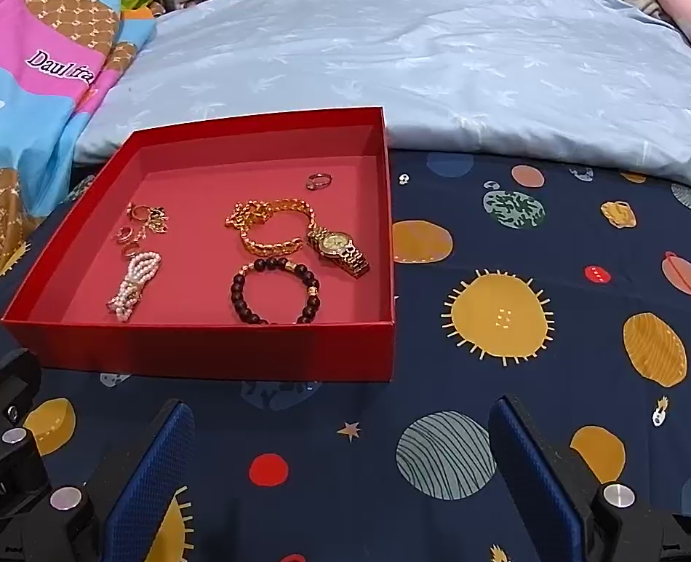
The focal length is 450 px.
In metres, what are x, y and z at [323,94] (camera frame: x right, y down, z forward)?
(-0.023, -0.192, 0.435)

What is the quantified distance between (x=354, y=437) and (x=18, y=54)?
63.6 cm

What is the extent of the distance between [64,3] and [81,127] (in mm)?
291

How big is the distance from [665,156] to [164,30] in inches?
33.29

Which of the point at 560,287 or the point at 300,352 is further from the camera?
the point at 560,287

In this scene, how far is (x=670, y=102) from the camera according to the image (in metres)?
0.442

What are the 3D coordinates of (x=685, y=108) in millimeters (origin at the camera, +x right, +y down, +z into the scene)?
(445, -229, 433)

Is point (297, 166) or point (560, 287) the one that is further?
point (297, 166)

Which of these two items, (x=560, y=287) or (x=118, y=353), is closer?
(x=118, y=353)

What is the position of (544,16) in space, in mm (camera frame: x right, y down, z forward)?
(380, -507, 693)

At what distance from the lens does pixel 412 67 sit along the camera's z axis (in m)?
0.477

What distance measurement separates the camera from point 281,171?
1.286 feet

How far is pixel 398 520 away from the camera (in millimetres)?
184

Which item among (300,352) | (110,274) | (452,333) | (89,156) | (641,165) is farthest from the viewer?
(89,156)

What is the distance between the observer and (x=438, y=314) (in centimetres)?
26.7

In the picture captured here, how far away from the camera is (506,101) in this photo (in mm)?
408

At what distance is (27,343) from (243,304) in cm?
14.8

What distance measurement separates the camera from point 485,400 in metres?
0.225

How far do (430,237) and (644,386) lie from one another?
0.179 m

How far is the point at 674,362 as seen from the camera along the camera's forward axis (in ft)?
0.742

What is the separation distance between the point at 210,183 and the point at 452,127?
222 mm

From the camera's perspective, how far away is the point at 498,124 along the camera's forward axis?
374 millimetres

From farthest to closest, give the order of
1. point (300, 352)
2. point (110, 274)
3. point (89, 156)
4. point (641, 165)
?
point (89, 156) → point (641, 165) → point (110, 274) → point (300, 352)
